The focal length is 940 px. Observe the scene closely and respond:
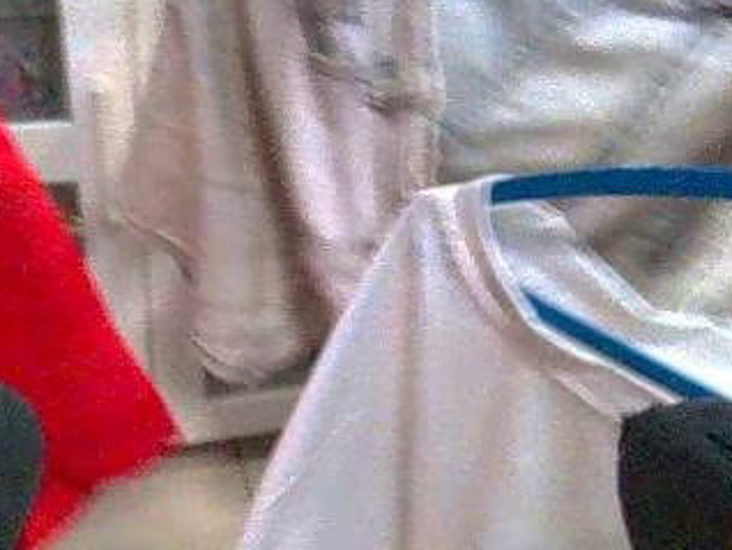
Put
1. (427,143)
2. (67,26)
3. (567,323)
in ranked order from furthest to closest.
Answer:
(67,26)
(427,143)
(567,323)

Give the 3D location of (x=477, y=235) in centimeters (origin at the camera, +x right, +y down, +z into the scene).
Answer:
(4.1, -1.4, 36.1)

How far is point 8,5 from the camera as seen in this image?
3.012 feet

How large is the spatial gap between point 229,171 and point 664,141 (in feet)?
0.83

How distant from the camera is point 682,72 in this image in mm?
471

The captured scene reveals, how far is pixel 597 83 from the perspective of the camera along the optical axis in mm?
491

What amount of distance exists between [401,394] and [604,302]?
0.350ft

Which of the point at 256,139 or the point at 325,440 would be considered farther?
the point at 256,139

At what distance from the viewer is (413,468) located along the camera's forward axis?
0.44m

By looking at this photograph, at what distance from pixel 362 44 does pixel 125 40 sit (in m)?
0.46

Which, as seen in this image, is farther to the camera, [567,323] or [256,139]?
[256,139]

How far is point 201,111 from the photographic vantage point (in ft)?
1.93

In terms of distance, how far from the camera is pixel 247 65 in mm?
554

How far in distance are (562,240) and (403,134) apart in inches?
5.46

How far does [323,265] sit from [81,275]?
0.19 m

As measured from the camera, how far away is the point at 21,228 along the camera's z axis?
13.45 inches

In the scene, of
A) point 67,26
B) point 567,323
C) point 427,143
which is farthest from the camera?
point 67,26

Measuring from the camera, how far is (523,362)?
38.1 centimetres

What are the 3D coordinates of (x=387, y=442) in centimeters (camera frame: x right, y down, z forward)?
(0.9, 7.9, 43.9)

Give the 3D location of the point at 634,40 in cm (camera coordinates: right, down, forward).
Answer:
(12.6, -11.1, 47.6)

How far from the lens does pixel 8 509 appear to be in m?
0.09

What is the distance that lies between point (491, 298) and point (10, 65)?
742 mm

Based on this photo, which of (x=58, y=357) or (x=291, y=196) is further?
(x=291, y=196)
